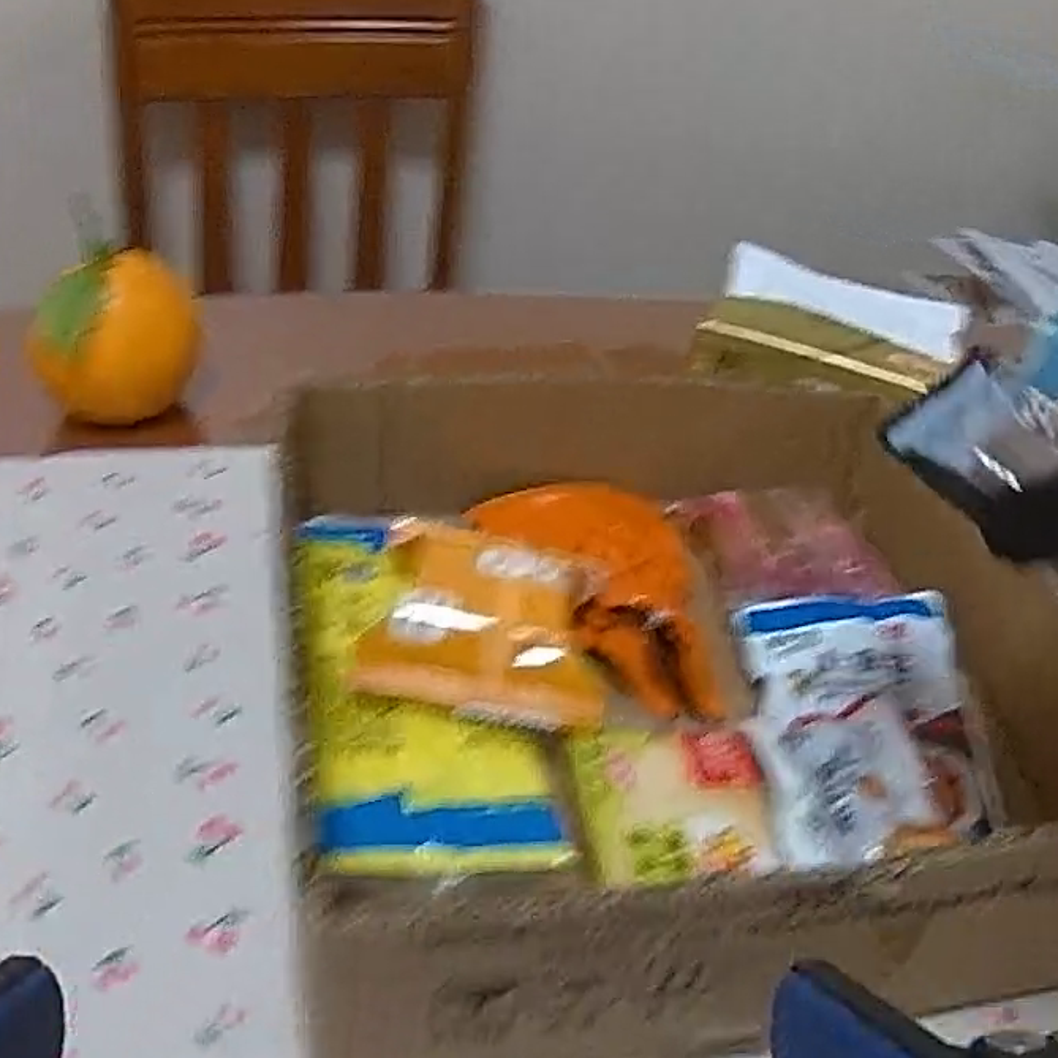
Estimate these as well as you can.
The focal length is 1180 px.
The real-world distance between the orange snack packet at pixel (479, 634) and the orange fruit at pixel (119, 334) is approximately 25.6 cm.
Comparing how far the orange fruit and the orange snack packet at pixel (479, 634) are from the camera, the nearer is the orange snack packet.
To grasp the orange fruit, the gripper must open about 7.9 cm.
